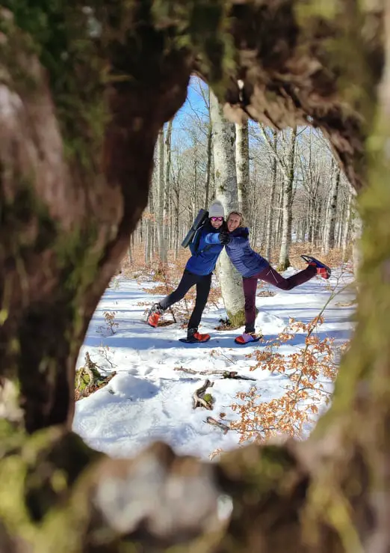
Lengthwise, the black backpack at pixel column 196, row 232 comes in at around 53 cm.
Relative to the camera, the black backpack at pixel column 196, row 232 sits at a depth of 483 cm.
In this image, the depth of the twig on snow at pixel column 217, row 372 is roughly 424 cm.
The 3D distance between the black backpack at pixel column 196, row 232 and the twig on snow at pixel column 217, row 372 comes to 167 cm.
